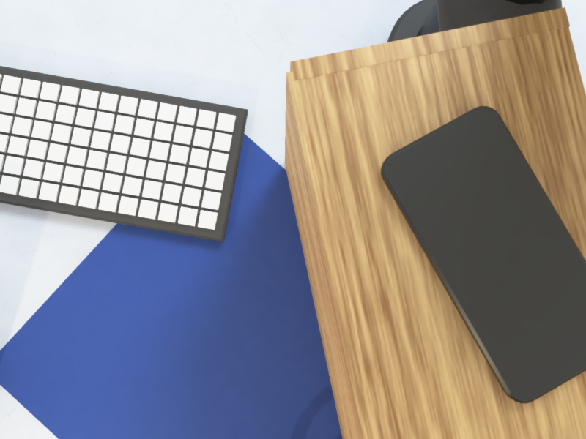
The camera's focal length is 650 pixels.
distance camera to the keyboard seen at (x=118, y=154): 61.8 cm
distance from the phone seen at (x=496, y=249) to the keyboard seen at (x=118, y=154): 39.8 cm
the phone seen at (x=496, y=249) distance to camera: 34.0 cm
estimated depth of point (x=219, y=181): 61.4 cm
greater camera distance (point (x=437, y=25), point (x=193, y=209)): Point (x=193, y=209)
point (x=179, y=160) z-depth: 61.5 cm
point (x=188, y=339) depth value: 61.7 cm
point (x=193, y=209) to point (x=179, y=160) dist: 4.9 cm
